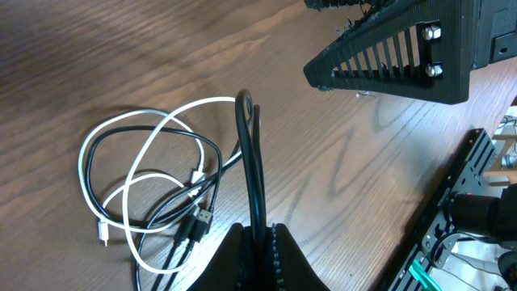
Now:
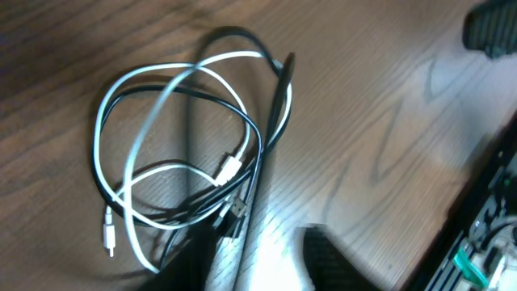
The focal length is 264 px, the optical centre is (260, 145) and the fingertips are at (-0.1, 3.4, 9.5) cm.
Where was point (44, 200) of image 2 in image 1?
[59, 199]
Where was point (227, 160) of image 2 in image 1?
[195, 171]
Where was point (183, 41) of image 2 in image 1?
[173, 83]
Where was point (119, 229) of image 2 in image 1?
[110, 227]
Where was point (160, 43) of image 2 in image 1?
[155, 85]
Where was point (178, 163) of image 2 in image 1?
[157, 172]
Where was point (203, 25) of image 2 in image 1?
[188, 72]
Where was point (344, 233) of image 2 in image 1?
[305, 240]
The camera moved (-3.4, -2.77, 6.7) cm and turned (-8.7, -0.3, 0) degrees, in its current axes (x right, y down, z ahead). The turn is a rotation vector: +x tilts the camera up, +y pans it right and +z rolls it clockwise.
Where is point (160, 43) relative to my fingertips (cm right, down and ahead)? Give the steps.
Match in image 1: (155, 85)
Lens distortion: small
With the camera's turn undone = (155, 85) rotated by (8.7, 0.3, 0) degrees = (152, 41)
Parallax in x = 152 - 160 = -8 px, too small to triangulate
Depth ≈ 20.7 cm
Right of the camera = (x - centre x) · depth / focal length = (160 - 260) · 20.7 / 264 = -7.8 cm
Down from the camera = (y - centre y) · depth / focal length = (43 - 145) · 20.7 / 264 = -8.0 cm
Offset = (right, down, depth) - fingertips = (-7.8, -8.0, 20.7) - (-0.1, 3.4, 9.5) = (-7.7, -11.4, 11.2) cm
Between the fingers? no
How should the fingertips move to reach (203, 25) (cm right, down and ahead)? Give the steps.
Match in image 1: (188, 72)
Lens distortion: small
With the camera's turn undone = (188, 72) rotated by (8.7, 0.3, 0) degrees = (185, 27)
Parallax in x = 185 - 203 = -18 px
Pixels from centre = 185 - 260 = -75 px
Depth = (focal length · move right - pixels from centre · move ahead) / parallax = (264 · (-3.4) - (-75) · 6.7) / (-18) = (-897.6 - (-502.5)) / (-18) = -395.1 / (-18) = 22.0 cm
Right of the camera = (x - centre x) · depth / focal length = (203 - 260) · 22.0 / 264 = -4.8 cm
Down from the camera = (y - centre y) · depth / focal length = (25 - 145) · 22.0 / 264 = -10.0 cm
Offset = (right, down, depth) - fingertips = (-4.8, -10.0, 22.0) - (-0.1, 3.4, 9.5) = (-4.7, -13.4, 12.5) cm
Between the fingers? no
